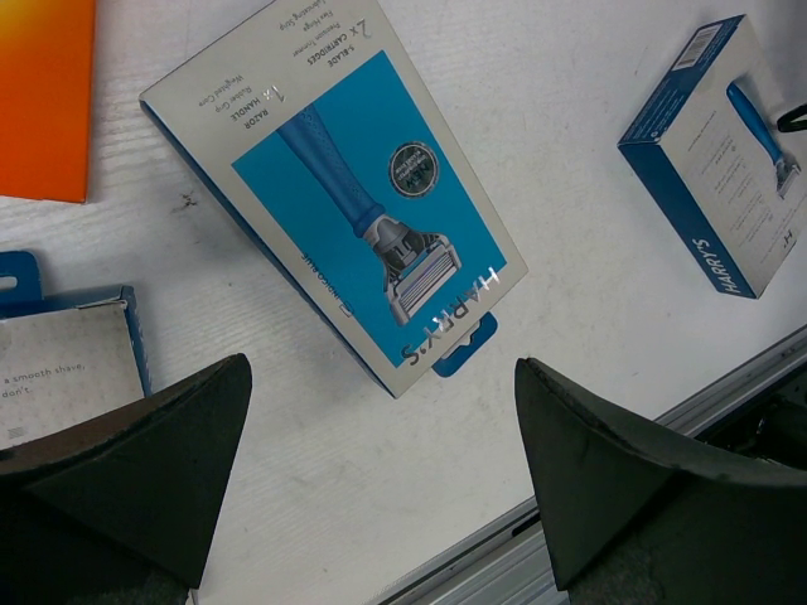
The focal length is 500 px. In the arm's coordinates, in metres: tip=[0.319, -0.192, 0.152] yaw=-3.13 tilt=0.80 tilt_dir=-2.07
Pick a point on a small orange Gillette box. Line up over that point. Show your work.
Small orange Gillette box: pixel (46, 34)
Going straight down, the gripper lands at: (283, 291)
Error right in the image ≈ -0.091 m
Error up in the image ≈ 0.110 m
Image right, in the arm's axes = (cos(yaw), sin(yaw)) = (cos(-3.13), sin(-3.13)) = (-1.000, -0.012)
Image up, in the arm's axes = (-sin(yaw), cos(yaw)) = (0.012, -1.000)
Move = error right × image right + error up × image up = -0.091 × (-1.000, -0.012) + 0.110 × (0.012, -1.000) = (0.092, -0.109) m
Target = tip + move = (0.319, -0.192) + (0.092, -0.109) = (0.411, -0.301) m
Length of the move = √(0.092² + (-0.109)²) = 0.143 m
Lined up before moving (within 0.02 m)? 0.143 ≥ 0.02, so no
